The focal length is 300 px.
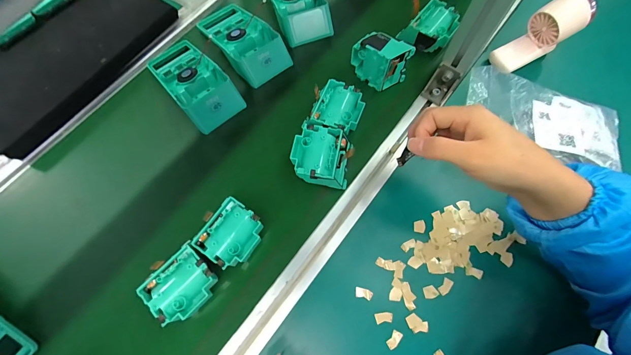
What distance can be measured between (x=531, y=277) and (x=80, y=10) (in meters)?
0.814

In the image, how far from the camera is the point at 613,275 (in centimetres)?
28.2

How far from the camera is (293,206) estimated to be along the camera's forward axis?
427 mm

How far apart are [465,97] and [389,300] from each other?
0.985 ft

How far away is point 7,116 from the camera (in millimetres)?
442

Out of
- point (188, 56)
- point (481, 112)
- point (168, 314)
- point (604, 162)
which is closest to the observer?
point (481, 112)

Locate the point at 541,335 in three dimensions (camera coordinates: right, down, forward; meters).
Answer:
(0.263, 0.184, 0.346)

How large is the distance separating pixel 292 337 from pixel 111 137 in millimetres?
423

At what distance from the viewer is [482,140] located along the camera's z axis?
0.881ft

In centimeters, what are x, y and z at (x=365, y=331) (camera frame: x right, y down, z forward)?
(6.0, 18.4, 35.4)

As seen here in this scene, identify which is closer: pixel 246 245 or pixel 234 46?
pixel 246 245

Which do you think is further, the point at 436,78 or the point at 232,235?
the point at 436,78

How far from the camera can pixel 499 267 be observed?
14.82 inches

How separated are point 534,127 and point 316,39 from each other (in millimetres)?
344

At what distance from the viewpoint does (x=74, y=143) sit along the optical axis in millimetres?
474

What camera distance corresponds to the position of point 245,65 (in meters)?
0.450

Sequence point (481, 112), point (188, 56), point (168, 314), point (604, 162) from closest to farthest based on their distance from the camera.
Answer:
point (481, 112), point (168, 314), point (604, 162), point (188, 56)

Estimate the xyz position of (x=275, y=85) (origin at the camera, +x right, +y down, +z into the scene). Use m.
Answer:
(-0.067, -0.154, 0.497)

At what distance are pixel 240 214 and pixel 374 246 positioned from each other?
0.579ft

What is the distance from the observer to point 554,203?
27.6 centimetres

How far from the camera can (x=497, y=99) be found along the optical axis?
41.2 centimetres

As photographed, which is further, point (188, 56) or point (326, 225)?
point (188, 56)

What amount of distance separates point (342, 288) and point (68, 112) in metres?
0.497
